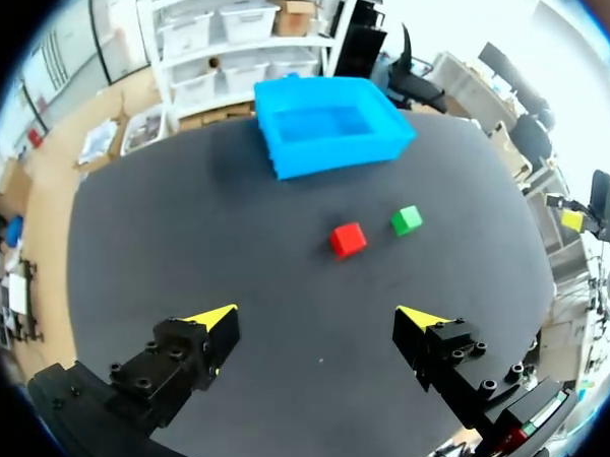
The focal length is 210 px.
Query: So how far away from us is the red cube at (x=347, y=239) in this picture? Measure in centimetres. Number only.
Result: 24.9
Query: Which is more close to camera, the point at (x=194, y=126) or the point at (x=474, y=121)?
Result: point at (x=474, y=121)
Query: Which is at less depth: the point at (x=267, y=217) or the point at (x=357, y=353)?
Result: point at (x=357, y=353)
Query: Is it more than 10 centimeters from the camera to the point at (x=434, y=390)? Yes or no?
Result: Yes
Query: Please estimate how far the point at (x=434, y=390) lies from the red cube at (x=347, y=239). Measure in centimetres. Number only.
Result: 27.0
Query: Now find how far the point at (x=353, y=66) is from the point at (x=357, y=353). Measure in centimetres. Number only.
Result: 182.5
